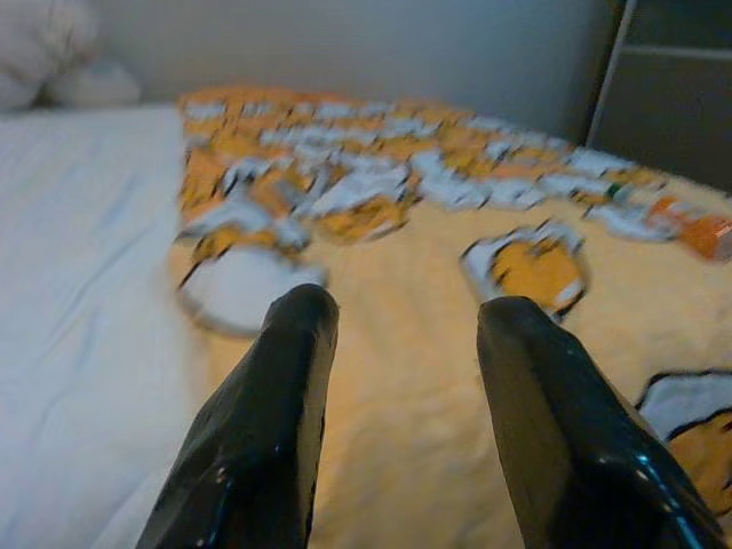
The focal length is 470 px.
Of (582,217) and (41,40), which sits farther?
(41,40)

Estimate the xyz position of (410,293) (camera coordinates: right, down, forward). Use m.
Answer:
(0.036, 0.017, 0.429)

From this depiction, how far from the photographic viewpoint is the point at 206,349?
1.138 ft

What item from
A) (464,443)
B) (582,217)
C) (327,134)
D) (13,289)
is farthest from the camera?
(327,134)

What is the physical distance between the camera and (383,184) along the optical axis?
69.6cm

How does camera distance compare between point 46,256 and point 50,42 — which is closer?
point 46,256

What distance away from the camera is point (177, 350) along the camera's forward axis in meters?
0.37

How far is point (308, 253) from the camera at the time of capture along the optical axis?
0.47 m

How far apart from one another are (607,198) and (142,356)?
2.146ft

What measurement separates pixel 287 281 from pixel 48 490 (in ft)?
0.69

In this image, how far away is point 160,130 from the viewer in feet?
3.04

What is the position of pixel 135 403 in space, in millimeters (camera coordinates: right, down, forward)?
(-168, 91, 328)

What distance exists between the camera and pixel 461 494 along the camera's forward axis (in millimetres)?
321

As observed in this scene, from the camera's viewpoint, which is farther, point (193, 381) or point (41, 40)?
point (41, 40)

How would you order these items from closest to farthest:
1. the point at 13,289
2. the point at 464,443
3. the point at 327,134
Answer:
the point at 464,443 < the point at 13,289 < the point at 327,134

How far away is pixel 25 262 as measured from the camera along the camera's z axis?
0.47m

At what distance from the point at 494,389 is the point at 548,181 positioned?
739 mm

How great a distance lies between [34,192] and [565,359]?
0.76 m

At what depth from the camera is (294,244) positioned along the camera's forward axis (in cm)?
48.0

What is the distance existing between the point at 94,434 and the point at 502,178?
0.66 metres

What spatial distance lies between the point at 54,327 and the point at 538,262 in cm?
46.2

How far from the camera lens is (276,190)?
2.075ft

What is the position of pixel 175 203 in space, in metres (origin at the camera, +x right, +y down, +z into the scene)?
(-0.263, -0.097, 0.620)
